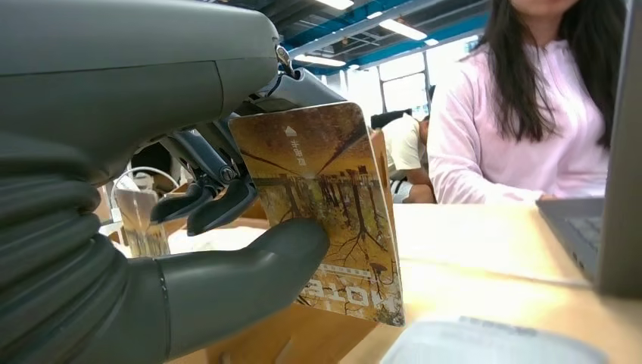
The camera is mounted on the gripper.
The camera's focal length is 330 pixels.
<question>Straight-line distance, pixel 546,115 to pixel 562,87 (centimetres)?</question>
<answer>6.4</answer>
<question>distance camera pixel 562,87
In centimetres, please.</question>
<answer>60.8</answer>
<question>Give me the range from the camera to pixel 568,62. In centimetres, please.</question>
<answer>61.6</answer>
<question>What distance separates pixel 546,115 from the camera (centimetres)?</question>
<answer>60.3</answer>
